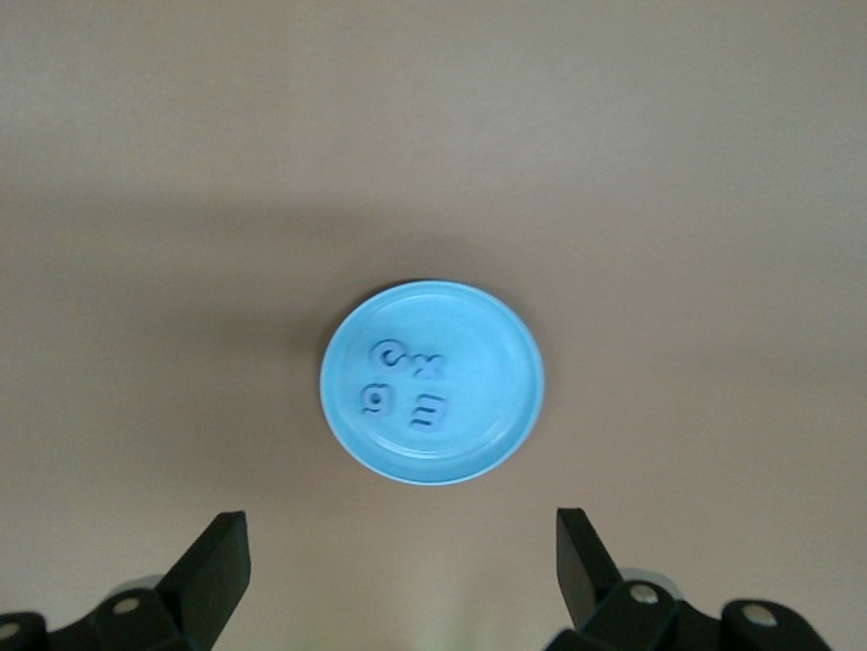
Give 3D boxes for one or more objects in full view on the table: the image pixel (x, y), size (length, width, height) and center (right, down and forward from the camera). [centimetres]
blue plastic lid: [430, 383]; [19.5, 18.9, 2.0]; [-0.1, 5.4, 48.3] cm

